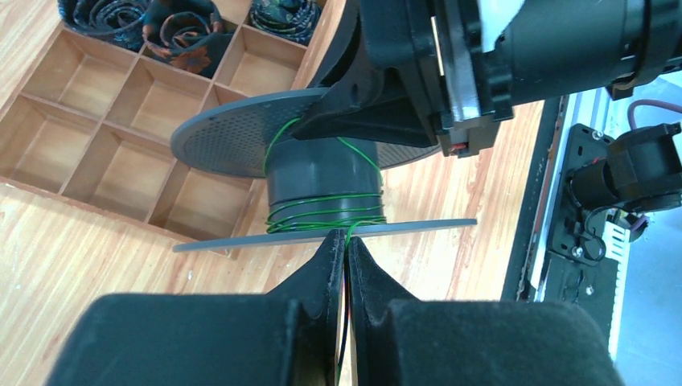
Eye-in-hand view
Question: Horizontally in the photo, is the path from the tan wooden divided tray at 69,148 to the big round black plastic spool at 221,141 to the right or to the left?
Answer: Right

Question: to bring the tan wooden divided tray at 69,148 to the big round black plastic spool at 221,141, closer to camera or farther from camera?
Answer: Closer

